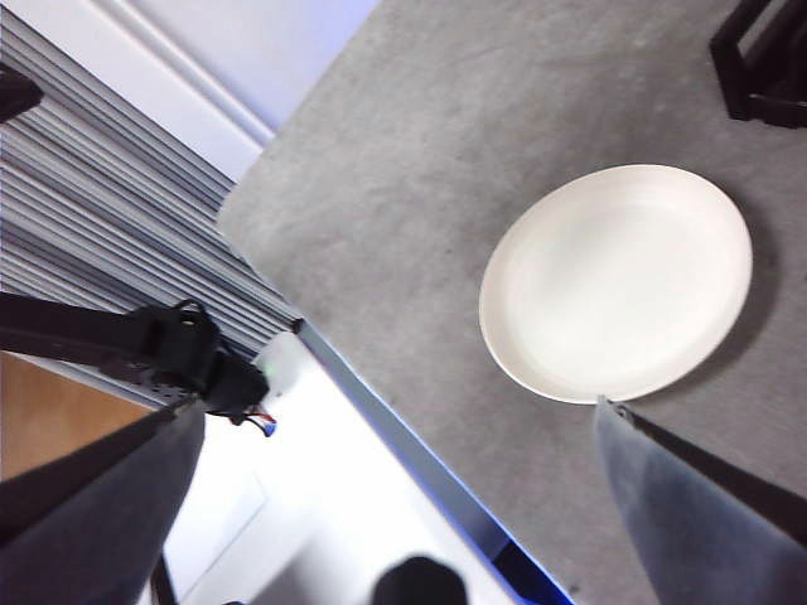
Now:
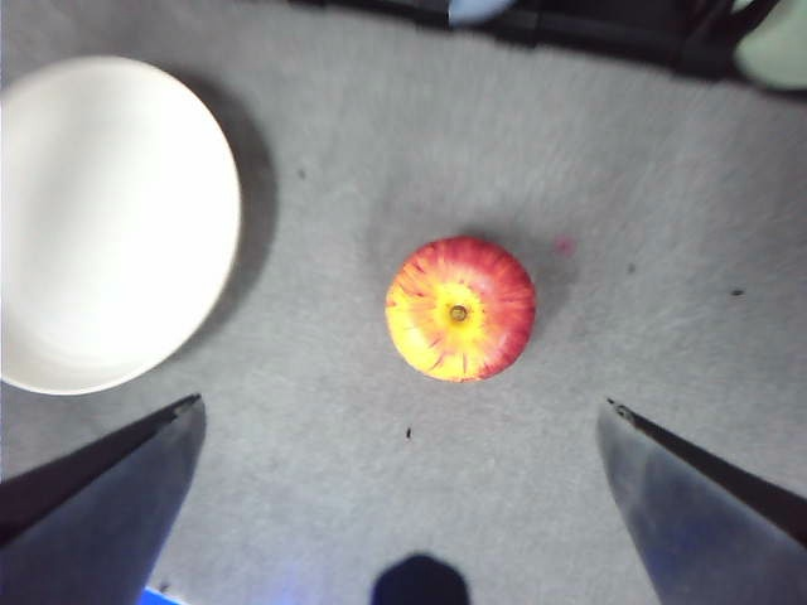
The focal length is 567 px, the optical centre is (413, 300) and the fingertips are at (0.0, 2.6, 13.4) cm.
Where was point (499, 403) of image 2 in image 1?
out of view
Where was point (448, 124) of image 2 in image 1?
out of view
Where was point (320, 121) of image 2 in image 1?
out of view
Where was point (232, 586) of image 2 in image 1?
out of view
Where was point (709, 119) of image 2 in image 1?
out of view
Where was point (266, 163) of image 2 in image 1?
[773, 263]
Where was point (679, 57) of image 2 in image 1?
out of view
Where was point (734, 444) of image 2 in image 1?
out of view
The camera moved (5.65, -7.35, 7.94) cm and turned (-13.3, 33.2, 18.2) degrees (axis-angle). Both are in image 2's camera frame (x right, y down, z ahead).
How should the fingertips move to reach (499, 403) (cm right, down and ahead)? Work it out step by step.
Same point in image 1: out of view, so can't triangulate
Depth by eye ≈ 30.4 cm
Right of the camera = (x - centre x) * depth / focal length = (499 - 413) * 30.4 / 567 = 4.6 cm
Down from the camera = (y - centre y) * depth / focal length = (403 - 300) * 30.4 / 567 = 5.5 cm
Offset = (right, down, depth) - fingertips = (4.6, 5.5, 30.4) - (0.0, 2.6, 13.4) = (4.6, 2.9, 17.0) cm
Would closing now pinch that exact spot? no
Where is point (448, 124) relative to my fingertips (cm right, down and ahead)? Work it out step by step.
Same point in image 1: out of view, so can't triangulate
Depth by eye ≈ 32.8 cm
Right of the camera = (x - centre x) * depth / focal length = (448 - 413) * 32.8 / 567 = 2.0 cm
Down from the camera = (y - centre y) * depth / focal length = (124 - 300) * 32.8 / 567 = -10.2 cm
Offset = (right, down, depth) - fingertips = (2.0, -10.2, 32.8) - (0.0, 2.6, 13.4) = (2.0, -12.8, 19.4) cm
Would closing now pinch that exact spot? no
